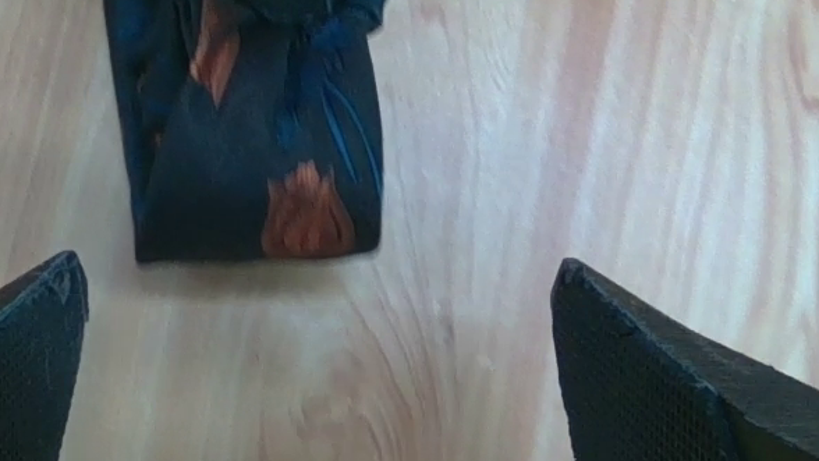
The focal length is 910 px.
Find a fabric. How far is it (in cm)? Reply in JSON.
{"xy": [244, 88], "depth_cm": 16.4}
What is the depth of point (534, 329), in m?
0.18
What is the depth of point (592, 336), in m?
0.13
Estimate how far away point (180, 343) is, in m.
0.18
